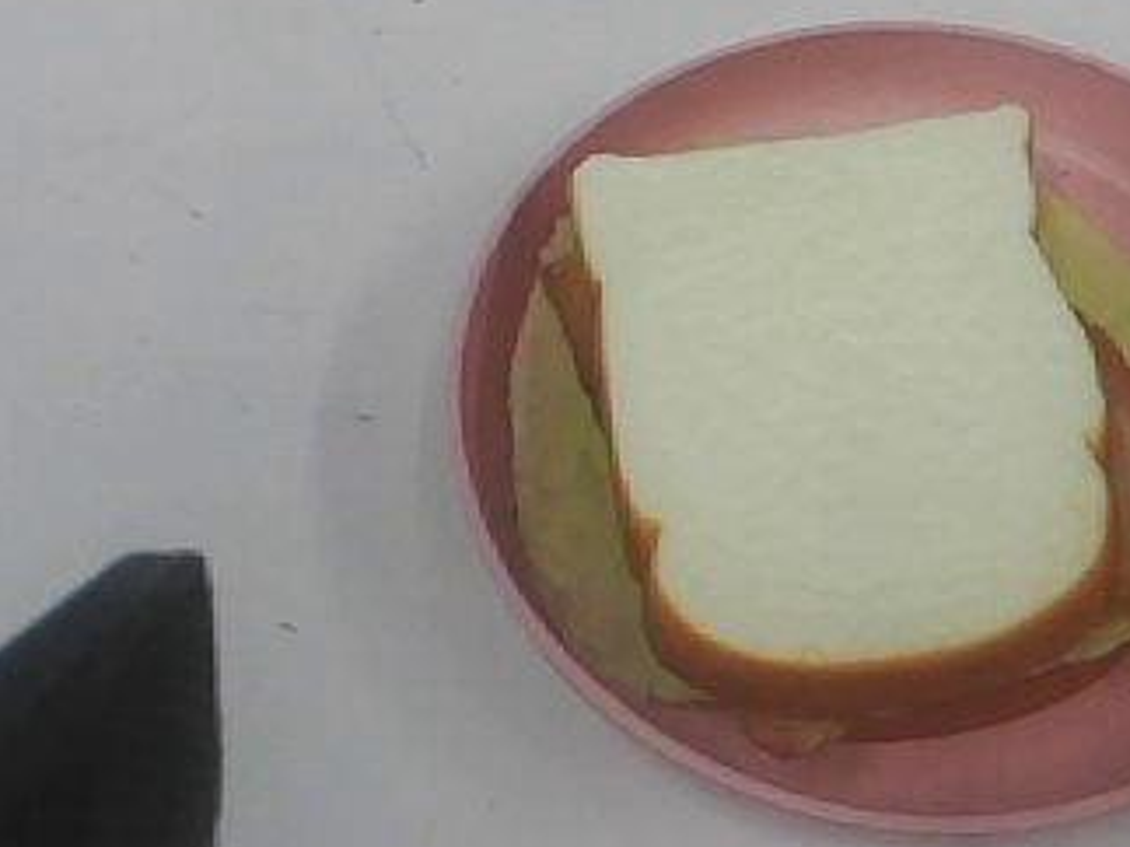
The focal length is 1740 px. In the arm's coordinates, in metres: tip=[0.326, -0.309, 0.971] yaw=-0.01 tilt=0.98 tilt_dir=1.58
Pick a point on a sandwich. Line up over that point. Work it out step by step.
Sandwich: at (841, 411)
Where the gripper would land: below the picture
Gap right in the picture: about 0.027 m
Gap up in the picture: about 0.124 m
Picture right, in the arm's axes = (cos(yaw), sin(yaw)) = (cos(-0.01), sin(-0.01)) = (1.000, -0.010)
Picture up, in the arm's axes = (-sin(yaw), cos(yaw)) = (0.010, 1.000)
Move = gap right * picture right + gap up * picture up = 0.027 * (1.000, -0.010) + 0.124 * (0.010, 1.000) = (0.028, 0.124) m
Target = tip + move = (0.326, -0.309) + (0.028, 0.124) = (0.354, -0.185) m
Length of the move = sqrt(0.028^2 + 0.124^2) = 0.127 m
Lined up before the move (within 0.02 m)? 0.127 >= 0.02, so no
